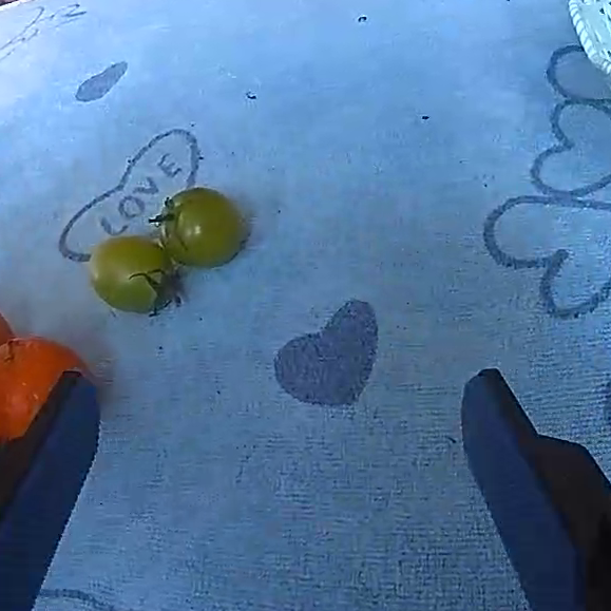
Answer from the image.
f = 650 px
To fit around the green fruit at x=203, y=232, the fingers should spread 0.028 metres.
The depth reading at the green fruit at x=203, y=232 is 0.216 metres.
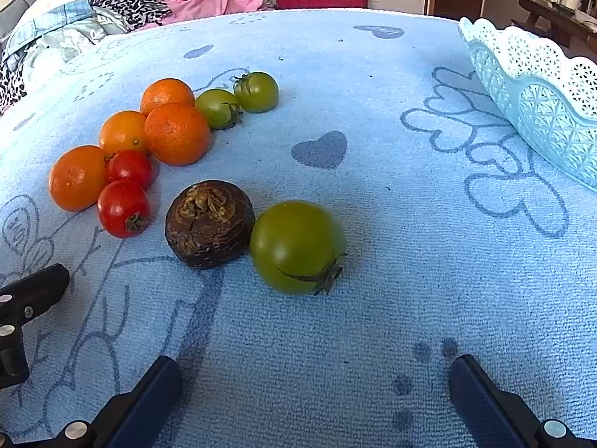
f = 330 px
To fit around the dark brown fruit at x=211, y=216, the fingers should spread 0.038 metres.
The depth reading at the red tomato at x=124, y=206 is 0.133 metres.
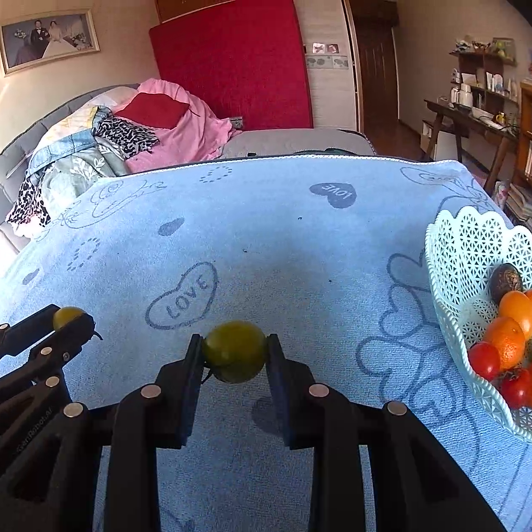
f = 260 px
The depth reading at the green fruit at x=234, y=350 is 0.108 metres.
